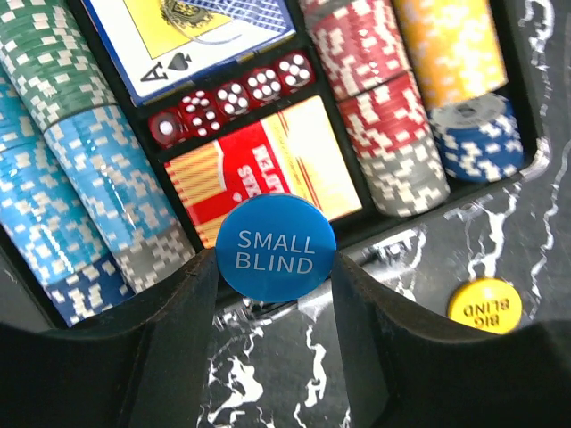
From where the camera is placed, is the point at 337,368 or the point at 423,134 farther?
the point at 423,134

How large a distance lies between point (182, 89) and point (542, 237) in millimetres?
250

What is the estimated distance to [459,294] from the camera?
240 mm

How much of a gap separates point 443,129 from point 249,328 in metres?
0.174

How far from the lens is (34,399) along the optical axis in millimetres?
29

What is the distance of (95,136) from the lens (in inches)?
6.50

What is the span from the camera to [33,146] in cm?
17.3

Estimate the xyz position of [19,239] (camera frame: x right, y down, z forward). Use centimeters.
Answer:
(-13.1, 1.1, 17.4)

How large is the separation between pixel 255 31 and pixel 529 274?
9.45 inches

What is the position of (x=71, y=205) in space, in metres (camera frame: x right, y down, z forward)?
(-0.109, -0.006, 0.182)

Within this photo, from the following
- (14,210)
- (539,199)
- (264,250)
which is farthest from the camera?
(539,199)

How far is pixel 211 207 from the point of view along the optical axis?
7.59 inches

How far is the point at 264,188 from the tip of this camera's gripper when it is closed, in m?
0.054

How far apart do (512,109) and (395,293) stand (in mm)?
149

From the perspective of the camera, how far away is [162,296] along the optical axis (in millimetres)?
93

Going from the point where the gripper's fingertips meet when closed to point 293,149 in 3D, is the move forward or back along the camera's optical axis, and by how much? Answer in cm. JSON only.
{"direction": "forward", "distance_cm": 3.8}

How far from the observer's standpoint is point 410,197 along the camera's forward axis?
0.178 metres

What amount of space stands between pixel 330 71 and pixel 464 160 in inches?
3.31

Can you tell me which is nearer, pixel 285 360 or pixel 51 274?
pixel 51 274

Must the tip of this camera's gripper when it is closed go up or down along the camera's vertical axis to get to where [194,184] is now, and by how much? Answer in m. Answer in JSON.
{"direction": "up", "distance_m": 0.036}

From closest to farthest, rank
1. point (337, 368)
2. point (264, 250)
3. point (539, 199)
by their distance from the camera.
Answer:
point (337, 368) < point (264, 250) < point (539, 199)

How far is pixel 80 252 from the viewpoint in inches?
7.13

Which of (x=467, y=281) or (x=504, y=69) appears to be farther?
(x=467, y=281)

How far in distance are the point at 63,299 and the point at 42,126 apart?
88 millimetres

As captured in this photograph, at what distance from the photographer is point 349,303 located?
8.9 centimetres

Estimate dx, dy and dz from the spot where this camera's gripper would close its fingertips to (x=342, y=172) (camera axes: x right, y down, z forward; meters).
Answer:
(0.036, -0.042, 0.042)

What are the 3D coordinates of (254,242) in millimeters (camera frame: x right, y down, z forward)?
(-10, 10, 142)
